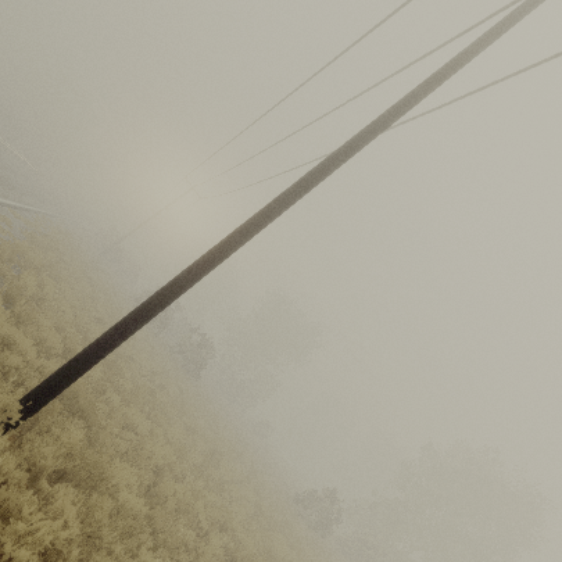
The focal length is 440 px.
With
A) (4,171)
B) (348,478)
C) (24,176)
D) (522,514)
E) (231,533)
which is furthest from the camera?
(348,478)

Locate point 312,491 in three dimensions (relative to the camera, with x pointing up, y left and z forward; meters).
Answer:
(-13.42, -1.94, 27.63)

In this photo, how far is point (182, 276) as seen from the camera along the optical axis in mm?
6295

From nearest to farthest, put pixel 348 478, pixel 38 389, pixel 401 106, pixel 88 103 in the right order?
pixel 38 389 < pixel 401 106 < pixel 348 478 < pixel 88 103

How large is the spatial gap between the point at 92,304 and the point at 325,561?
15799mm

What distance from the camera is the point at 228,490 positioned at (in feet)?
45.0

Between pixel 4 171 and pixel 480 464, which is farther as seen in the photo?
pixel 480 464

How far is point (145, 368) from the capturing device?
1847 centimetres

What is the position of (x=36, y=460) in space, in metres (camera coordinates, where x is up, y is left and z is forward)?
(-2.40, 3.27, 5.67)

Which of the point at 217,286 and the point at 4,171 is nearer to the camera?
the point at 4,171

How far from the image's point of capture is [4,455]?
521 cm

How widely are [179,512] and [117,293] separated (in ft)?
82.3

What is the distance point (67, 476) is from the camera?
637cm

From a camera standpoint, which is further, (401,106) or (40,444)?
(401,106)

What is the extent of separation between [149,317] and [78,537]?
2863mm

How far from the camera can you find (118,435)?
9.40 metres

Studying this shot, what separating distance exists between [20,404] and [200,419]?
15.9 metres
